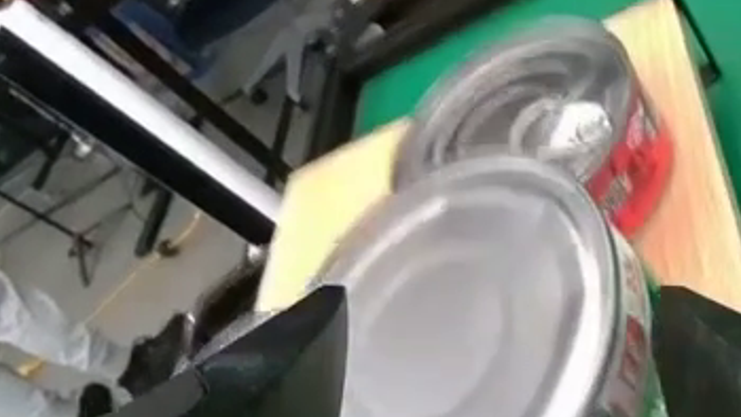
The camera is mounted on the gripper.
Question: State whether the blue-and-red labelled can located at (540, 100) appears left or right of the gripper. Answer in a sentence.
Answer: To grasp the blue-and-red labelled can located at (540, 100), the jaws have to slide right.

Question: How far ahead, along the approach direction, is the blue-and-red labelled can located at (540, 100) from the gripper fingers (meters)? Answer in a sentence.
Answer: Depth-wise, along the approach, the blue-and-red labelled can located at (540, 100) lies in front of the fingers by 0.111 meters.

